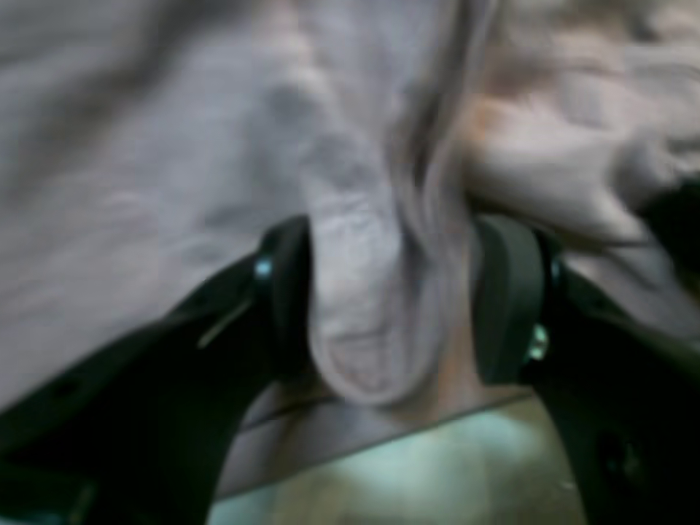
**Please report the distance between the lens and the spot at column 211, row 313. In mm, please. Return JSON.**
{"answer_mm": 79}

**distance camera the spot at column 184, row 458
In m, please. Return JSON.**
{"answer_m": 0.073}

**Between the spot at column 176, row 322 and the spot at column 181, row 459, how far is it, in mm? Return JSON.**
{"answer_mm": 24}

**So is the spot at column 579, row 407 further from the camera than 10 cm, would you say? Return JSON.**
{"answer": false}

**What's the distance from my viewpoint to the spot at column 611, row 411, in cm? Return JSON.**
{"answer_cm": 6.5}

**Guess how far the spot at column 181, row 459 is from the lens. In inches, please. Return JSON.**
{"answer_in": 2.8}

